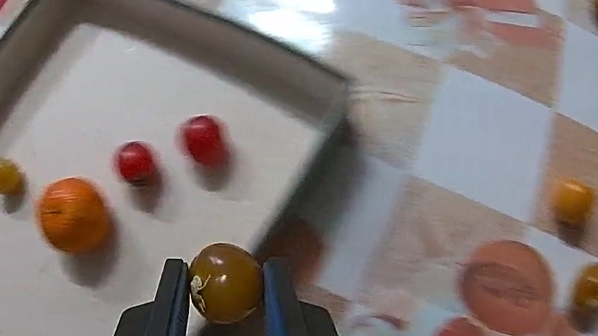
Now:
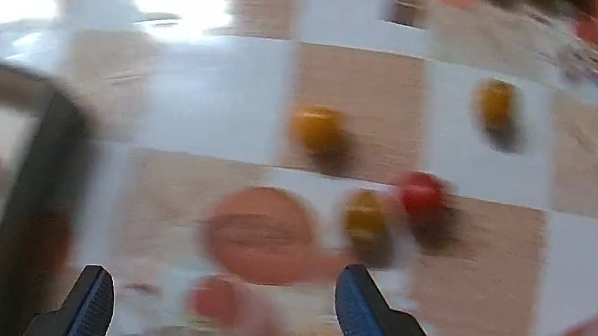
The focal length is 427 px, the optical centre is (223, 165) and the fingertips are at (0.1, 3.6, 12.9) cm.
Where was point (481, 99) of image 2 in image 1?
out of view
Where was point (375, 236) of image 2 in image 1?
out of view
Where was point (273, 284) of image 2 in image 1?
[508, 333]
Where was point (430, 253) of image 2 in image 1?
out of view
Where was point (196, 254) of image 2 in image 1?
[453, 295]
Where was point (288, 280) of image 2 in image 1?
[521, 331]
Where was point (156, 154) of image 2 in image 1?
[428, 187]
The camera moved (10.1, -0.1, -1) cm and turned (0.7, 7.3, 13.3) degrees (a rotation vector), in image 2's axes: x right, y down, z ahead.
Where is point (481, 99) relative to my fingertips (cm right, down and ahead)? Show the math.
Match in image 1: out of view, so can't triangulate
Estimated depth ≈ 15.9 cm
Right of the camera ≈ 11.2 cm
Down from the camera ≈ -2.9 cm
From the fingertips = (right, down, depth) − fingertips = (11.2, -2.9, 15.9) − (0.1, 3.6, 12.9) = (11.1, -6.5, 3.0) cm
If I closed now, would that point be between the fingertips? no
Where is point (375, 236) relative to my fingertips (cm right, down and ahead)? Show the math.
Match in image 1: out of view, so can't triangulate
Estimated depth ≈ 15.3 cm
Right of the camera ≈ 5.8 cm
Down from the camera ≈ 2.7 cm
From the fingertips = (right, down, depth) − fingertips = (5.8, 2.7, 15.3) − (0.1, 3.6, 12.9) = (5.7, -0.9, 2.4) cm
If I closed now, would that point be between the fingertips? no
